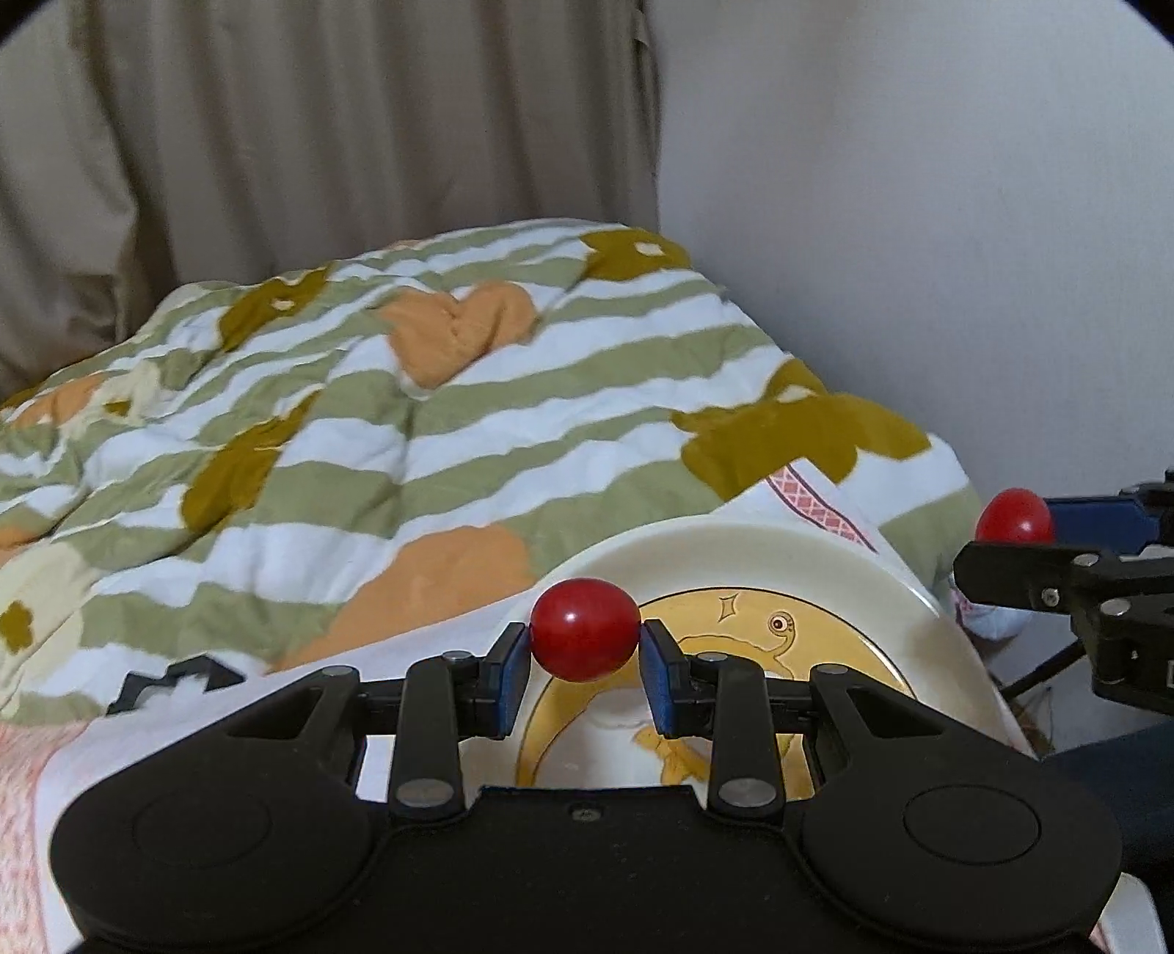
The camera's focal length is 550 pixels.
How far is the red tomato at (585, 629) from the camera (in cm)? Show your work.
Real span: about 2.8 cm
Edge pixels: (585, 578), (585, 681)
Apparent span = 681 - 578 = 103 px
Depth = focal length * real span / apparent span = 550 * 2.8 / 103 = 15.0 cm
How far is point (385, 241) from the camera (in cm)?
107.8
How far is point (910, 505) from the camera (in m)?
0.390
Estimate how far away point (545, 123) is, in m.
1.012
